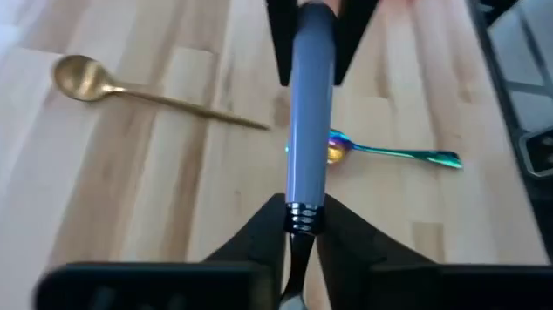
quick q: pixel (57, 192) farther from cam than the lavender handle at (308, 112)? Write 1 for yes and 0 for no.
1
What's the camera depth reading for pixel (61, 23), in centimetres?
Estimated at 25.8 cm.
How far away does pixel (441, 221) sit from the point where this was shot, in centimetres?
Looks like 24.8 cm.
camera to pixel (17, 198) distance pls
Answer in centimetres.
Looks like 19.5 cm.
Pixel (271, 99) is how far from the camera, in centimetres?
It's 26.7 cm away.
For this image, determine the depth of pixel (22, 237). Answer in centimetres.
Roughly 18.6 cm from the viewpoint.
Estimate the true distance between the lavender handle at (308, 112) and pixel (17, 198). Answer in centimetres.
approx 22.0 cm
Determine whether pixel (168, 158) is located at a distance greater than 10 cm from the camera. Write 1 for yes and 0 for no.
1
